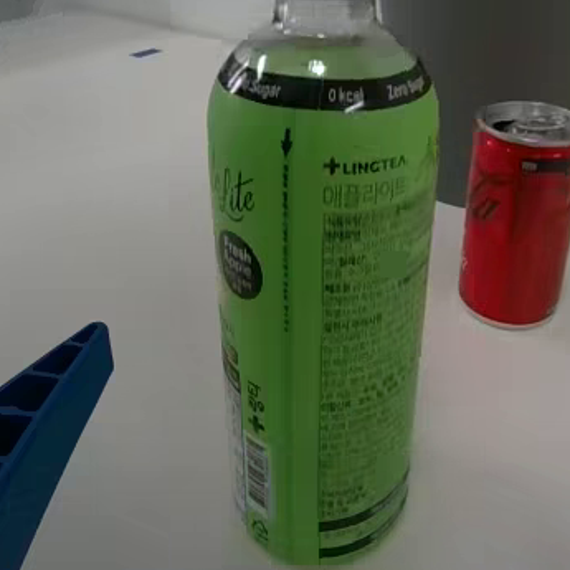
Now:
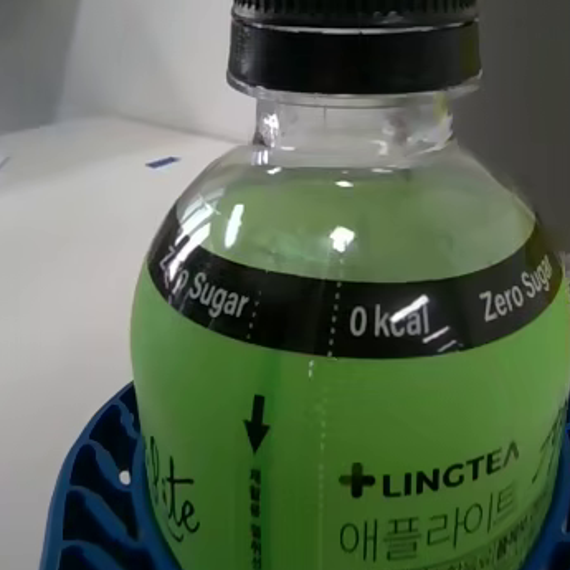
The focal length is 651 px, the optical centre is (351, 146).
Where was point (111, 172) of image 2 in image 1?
[98, 60]
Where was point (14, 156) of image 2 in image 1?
[1, 44]
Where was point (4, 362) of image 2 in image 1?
[31, 203]
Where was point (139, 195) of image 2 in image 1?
[128, 80]
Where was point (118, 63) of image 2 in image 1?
out of view
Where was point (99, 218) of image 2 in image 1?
[94, 98]
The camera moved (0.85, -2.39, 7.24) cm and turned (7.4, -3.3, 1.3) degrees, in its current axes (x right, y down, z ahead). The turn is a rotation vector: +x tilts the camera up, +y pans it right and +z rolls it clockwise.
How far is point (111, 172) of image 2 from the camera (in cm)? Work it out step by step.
Same point in image 1: (98, 60)
Lens distortion: small
Without the rotation = (98, 60) rotated by (-7.4, 3.3, -1.3) degrees = (141, 151)
Parallax in x = 141 - 111 = 30 px
Pixels from centre = 141 - 351 = -210 px
Depth = (focal length * move right - pixels from centre * move ahead) / parallax = (651 * 0.85 - (-210) * 7.24) / 30 = (553.35 - (-1520.4)) / 30 = 2073.75 / 30 = 69.1 cm
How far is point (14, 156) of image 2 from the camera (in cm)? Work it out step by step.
Same point in image 1: (1, 44)
Lens distortion: small
Without the rotation = (1, 44) rotated by (-7.4, 3.3, -1.3) degrees = (50, 138)
Parallax in x = 50 - 14 = 36 px
Pixels from centre = 50 - 351 = -301 px
Depth = (focal length * move right - pixels from centre * move ahead) / parallax = (651 * 0.85 - (-301) * 7.24) / 36 = (553.35 - (-2179.24)) / 36 = 2732.59 / 36 = 75.9 cm
